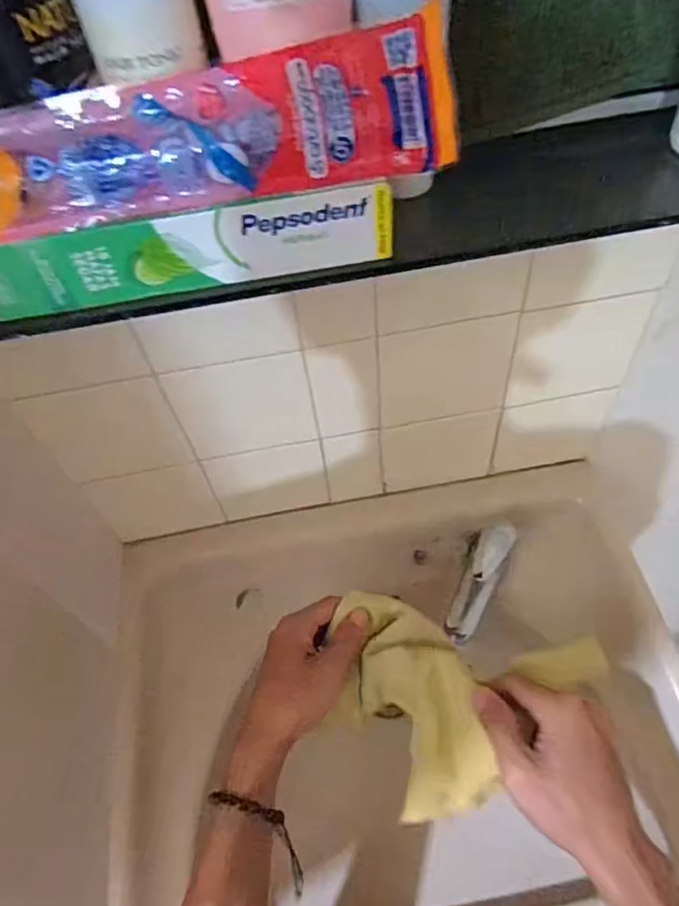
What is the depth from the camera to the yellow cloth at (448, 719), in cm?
44.7
